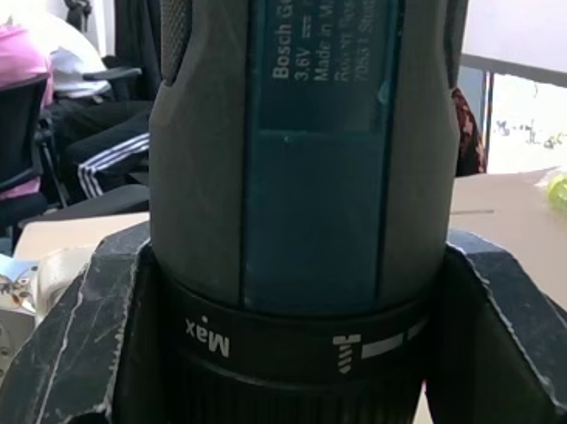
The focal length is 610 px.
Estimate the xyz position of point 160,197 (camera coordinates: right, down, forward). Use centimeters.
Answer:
(-1.5, -0.2, 7.3)

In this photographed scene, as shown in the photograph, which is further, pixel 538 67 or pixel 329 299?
pixel 538 67

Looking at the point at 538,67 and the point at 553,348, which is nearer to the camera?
the point at 553,348

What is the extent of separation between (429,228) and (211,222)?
2.6cm

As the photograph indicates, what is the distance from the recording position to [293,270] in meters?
0.068

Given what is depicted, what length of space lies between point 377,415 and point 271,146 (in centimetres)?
3.8

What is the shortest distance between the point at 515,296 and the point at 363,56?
0.106 feet

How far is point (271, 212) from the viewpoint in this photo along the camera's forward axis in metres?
0.066

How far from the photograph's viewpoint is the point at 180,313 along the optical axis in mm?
74

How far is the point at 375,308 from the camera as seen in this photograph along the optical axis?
0.072 meters

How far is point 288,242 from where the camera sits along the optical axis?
2.64 inches

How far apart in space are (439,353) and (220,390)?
0.029 meters

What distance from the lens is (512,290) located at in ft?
0.234

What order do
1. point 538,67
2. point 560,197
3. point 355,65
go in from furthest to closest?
1. point 538,67
2. point 560,197
3. point 355,65

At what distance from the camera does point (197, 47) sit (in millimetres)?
62

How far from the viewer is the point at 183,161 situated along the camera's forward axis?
0.068 m

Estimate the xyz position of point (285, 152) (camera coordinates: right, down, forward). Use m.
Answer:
(0.000, -0.006, 0.064)

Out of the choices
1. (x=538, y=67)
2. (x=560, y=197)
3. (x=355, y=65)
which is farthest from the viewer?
(x=538, y=67)

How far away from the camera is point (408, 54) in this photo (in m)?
0.062

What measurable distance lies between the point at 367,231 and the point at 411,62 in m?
0.019

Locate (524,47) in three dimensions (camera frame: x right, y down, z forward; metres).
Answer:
(0.449, -0.310, 1.145)
